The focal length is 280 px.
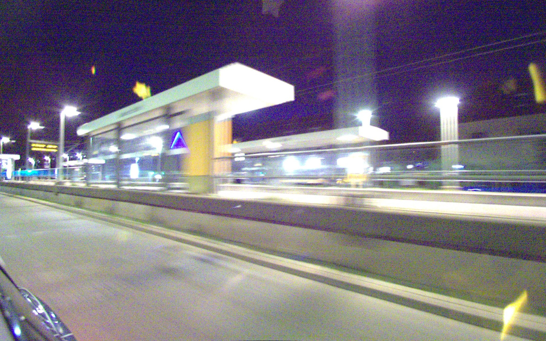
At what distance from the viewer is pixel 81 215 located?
1038 cm

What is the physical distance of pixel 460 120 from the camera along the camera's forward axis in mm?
23650

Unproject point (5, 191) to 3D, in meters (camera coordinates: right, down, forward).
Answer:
(-23.88, 1.93, 25.71)

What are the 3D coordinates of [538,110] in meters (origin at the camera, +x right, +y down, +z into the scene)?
(19.39, -4.12, 20.37)

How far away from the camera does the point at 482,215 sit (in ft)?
10.3

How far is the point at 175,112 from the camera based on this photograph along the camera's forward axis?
813 centimetres

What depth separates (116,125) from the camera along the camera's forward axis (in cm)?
1128

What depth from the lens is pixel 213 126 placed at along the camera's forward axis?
6915 mm

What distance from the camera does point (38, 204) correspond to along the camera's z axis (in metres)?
14.7

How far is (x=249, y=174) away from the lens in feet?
19.4

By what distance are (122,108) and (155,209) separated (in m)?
4.37

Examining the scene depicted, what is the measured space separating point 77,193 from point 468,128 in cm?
2761

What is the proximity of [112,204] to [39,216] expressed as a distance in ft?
8.21

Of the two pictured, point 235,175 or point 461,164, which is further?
point 461,164

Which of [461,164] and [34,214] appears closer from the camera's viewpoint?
[34,214]

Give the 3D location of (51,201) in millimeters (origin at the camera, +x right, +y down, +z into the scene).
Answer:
(-11461, 1654, 14949)

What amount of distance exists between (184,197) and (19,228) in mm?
4946

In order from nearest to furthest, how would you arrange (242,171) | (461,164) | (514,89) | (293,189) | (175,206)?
(242,171)
(175,206)
(293,189)
(461,164)
(514,89)

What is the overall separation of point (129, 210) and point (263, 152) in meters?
6.05

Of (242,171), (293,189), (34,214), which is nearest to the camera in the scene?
(242,171)

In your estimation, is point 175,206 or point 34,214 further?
point 34,214

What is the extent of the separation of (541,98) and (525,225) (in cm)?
2667

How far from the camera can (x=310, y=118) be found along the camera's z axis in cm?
4679
